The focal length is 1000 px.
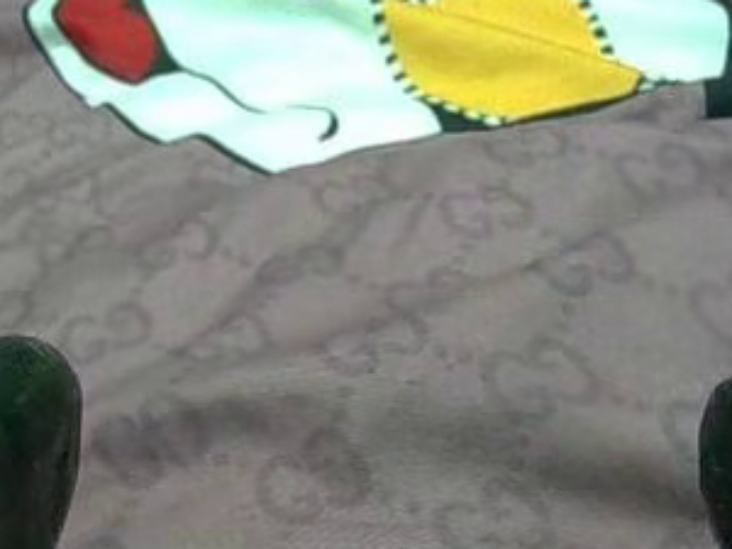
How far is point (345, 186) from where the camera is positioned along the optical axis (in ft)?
0.648

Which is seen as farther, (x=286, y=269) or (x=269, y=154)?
(x=269, y=154)

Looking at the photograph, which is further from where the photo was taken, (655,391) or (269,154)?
(269,154)

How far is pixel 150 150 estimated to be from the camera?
237 millimetres

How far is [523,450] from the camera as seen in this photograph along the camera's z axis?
137 millimetres

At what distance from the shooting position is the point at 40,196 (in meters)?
0.223

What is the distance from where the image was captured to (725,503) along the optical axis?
0.321 ft

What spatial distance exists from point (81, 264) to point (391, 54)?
0.369 ft

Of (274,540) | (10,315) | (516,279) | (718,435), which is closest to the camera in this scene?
(718,435)

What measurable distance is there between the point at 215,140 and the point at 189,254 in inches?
2.39

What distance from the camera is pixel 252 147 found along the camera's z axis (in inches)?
9.32

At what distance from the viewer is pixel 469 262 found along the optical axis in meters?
0.172

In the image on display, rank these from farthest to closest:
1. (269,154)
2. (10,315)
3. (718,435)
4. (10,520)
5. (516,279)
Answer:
(269,154) > (10,315) > (516,279) > (718,435) > (10,520)

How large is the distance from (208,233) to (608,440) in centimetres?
8.9

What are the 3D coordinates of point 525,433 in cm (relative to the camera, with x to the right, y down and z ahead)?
(2.2, 2.2, 13.8)

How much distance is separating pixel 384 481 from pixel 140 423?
3.8cm

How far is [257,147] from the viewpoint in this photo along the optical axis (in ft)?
0.776

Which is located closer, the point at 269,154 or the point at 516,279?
the point at 516,279

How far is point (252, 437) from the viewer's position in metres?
0.142

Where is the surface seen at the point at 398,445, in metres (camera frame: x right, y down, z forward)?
(0.004, 0.024, 0.138)

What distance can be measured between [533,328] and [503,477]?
0.023 m

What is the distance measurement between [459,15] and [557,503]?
0.549ft

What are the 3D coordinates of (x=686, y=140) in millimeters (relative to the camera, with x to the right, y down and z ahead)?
(63, -26, 202)
